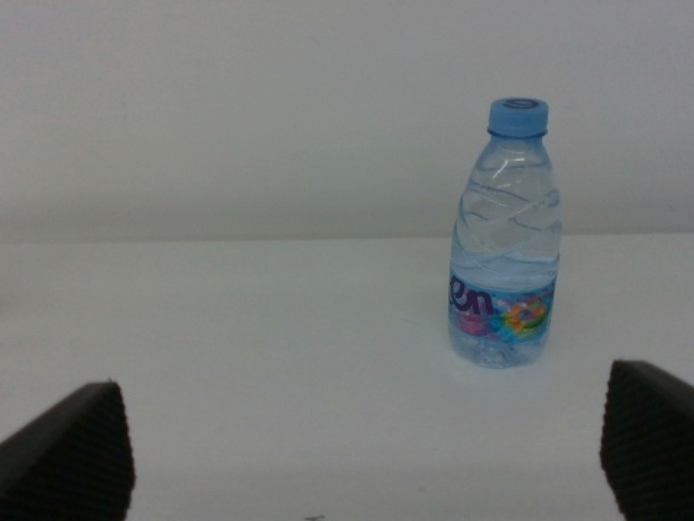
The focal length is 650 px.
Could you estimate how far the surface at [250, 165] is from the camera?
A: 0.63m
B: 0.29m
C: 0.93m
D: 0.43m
A
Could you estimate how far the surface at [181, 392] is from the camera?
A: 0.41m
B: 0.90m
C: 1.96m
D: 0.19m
A
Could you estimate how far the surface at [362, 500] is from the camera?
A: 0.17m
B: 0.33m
B
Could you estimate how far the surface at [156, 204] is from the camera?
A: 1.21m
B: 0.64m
B
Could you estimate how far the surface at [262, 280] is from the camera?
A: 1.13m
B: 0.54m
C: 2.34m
B
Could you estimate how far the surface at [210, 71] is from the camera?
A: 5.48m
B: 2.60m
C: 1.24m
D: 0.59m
D
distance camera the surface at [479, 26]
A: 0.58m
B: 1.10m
A
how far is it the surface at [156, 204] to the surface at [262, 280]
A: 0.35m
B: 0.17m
B
